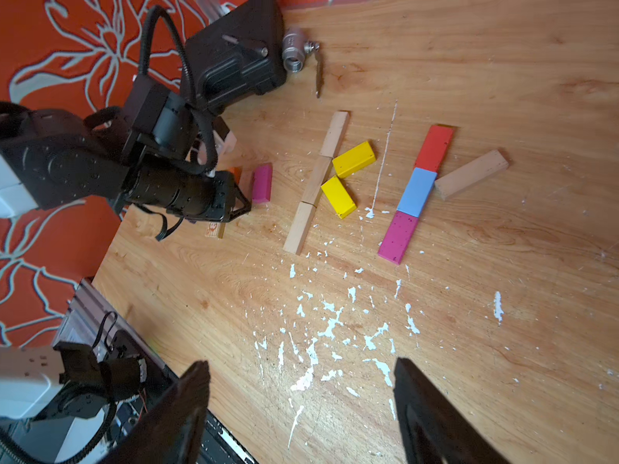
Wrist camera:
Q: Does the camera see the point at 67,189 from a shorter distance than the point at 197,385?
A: no
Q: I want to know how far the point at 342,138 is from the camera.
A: 42 centimeters
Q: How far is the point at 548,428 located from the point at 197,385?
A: 33 centimeters
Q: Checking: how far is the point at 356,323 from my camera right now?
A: 35 centimeters
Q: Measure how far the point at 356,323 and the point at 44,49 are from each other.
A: 72 centimeters
